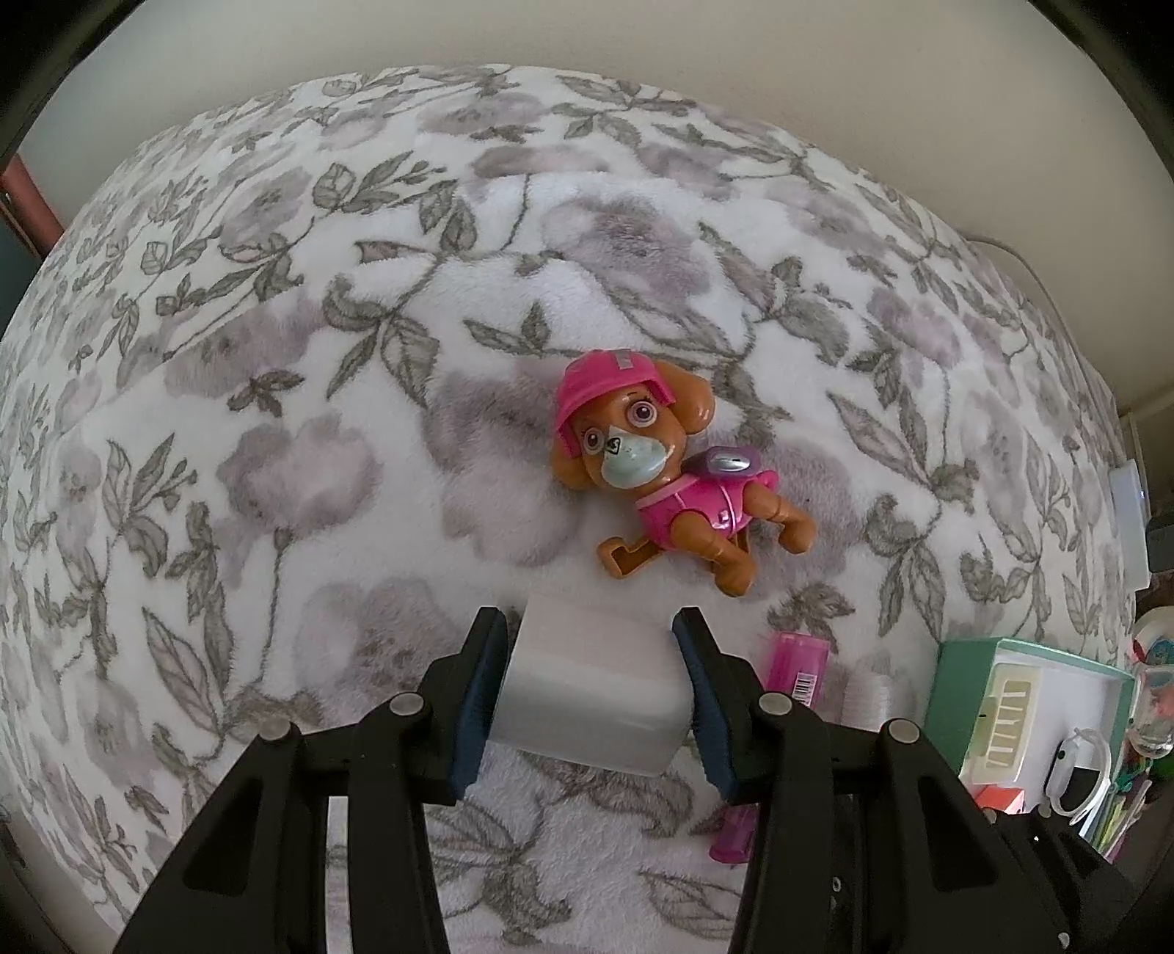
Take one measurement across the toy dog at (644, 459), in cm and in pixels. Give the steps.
Physical size ≈ 7.6 cm
Endpoints: (571, 364), (746, 592)
Size in the image = √((746 - 571)² + (592 - 364)²) = 287 px
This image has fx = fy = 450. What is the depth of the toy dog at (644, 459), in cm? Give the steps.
Distance from the camera = focal length × physical size / size in the image = 450 × 7.6 / 287 = 11.9 cm
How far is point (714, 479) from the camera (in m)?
0.119
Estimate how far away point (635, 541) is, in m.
0.137
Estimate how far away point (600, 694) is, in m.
0.090
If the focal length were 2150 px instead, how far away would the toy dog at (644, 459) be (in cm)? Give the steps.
Distance from the camera = focal length × physical size / size in the image = 2150 × 7.6 / 287 = 56.9 cm
